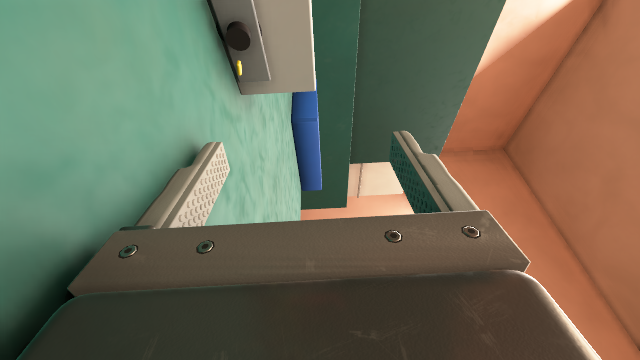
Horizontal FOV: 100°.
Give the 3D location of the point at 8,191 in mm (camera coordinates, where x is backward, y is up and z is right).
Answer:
(-61, -3, -71)

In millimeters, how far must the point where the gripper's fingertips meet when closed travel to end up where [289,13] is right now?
103

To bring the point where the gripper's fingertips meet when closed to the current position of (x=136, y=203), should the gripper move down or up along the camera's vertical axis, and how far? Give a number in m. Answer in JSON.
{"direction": "down", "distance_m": 0.027}

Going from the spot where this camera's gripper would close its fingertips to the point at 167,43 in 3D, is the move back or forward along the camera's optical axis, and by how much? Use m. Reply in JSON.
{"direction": "back", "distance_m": 0.033}

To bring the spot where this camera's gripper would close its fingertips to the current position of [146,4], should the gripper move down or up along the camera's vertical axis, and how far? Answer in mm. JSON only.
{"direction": "up", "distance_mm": 58}

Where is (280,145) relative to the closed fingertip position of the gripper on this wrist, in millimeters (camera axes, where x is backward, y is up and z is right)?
(-318, 44, -64)

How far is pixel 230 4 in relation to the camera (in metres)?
0.178

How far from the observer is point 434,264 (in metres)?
0.064

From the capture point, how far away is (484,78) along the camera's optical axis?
1.976 metres

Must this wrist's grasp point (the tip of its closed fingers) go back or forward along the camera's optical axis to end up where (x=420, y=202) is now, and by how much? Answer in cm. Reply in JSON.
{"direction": "back", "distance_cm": 4.7}

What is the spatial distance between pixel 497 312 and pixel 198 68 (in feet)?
0.593

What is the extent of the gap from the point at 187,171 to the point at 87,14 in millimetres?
66

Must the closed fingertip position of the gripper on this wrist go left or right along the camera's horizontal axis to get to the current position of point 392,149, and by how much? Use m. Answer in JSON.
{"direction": "right", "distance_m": 0.050}

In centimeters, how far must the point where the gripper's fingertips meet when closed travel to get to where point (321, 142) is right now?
104.1

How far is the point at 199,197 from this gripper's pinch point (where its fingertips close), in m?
0.068

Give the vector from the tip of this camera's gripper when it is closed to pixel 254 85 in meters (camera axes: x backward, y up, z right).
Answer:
(-0.076, 0.067, -0.051)

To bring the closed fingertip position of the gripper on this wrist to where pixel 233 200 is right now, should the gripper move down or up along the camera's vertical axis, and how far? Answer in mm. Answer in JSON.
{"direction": "down", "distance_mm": 34}

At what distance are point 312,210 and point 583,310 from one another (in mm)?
1857

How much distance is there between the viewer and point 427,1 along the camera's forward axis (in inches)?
31.79

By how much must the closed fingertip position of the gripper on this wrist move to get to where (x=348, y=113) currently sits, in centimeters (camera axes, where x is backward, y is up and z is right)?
(-91.4, 25.0, 12.2)
